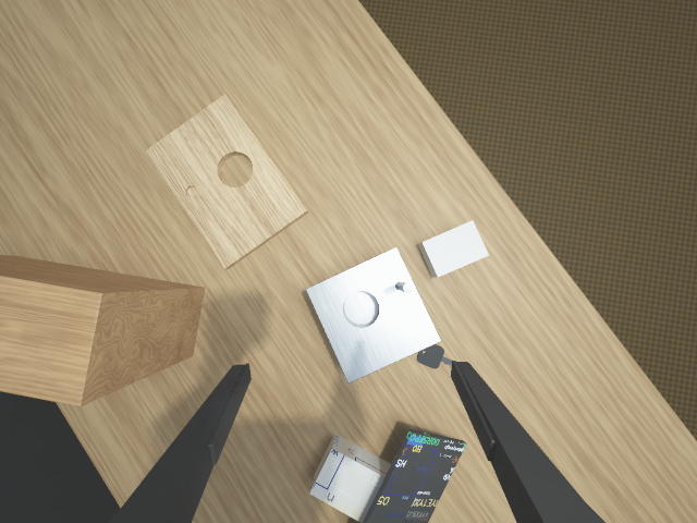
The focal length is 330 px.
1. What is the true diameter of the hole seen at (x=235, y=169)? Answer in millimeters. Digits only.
40
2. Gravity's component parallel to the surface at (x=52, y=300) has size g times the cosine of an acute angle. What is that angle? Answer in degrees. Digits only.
90
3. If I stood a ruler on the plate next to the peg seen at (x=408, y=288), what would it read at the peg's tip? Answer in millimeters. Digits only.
65
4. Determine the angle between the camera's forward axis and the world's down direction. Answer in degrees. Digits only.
4
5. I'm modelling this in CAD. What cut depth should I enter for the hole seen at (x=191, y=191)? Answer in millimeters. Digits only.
4
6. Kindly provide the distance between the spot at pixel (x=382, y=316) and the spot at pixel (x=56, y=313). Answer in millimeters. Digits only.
242
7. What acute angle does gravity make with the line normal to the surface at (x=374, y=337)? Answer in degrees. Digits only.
0
